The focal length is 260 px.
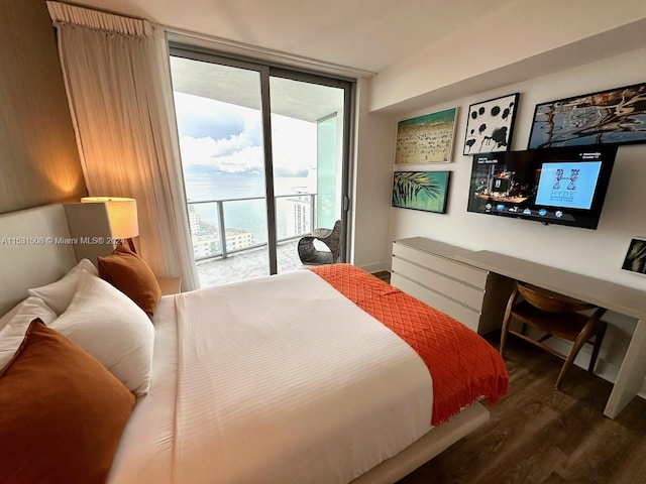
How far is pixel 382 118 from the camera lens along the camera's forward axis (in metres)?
3.33

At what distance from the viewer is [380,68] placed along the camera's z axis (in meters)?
2.89

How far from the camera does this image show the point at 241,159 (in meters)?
3.20

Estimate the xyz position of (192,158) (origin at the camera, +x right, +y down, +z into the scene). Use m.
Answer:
(-1.45, -0.92, 2.87)

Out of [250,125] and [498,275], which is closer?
[498,275]

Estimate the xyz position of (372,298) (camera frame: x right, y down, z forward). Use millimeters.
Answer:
(321, 366, 1659)

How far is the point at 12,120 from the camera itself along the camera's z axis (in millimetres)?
1407

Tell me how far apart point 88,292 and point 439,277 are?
2506mm

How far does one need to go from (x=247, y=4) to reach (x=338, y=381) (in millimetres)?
2454

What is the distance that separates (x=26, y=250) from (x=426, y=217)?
331 cm

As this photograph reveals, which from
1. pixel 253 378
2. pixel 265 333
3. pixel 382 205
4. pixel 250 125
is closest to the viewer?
pixel 253 378

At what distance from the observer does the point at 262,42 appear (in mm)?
2373

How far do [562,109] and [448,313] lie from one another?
182 centimetres

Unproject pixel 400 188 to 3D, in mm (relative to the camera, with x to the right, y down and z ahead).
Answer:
(1027, -718, 3439)

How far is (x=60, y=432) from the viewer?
63 cm

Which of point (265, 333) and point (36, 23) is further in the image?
point (36, 23)

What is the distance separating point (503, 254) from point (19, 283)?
3250mm

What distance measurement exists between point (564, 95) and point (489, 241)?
1252 millimetres

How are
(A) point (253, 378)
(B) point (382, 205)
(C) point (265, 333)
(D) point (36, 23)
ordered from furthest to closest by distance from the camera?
(B) point (382, 205)
(D) point (36, 23)
(C) point (265, 333)
(A) point (253, 378)

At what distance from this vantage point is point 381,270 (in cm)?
388

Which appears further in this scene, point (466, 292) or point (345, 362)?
point (466, 292)

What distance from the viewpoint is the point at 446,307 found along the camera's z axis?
2438 millimetres

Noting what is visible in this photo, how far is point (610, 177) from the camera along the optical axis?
1.68m
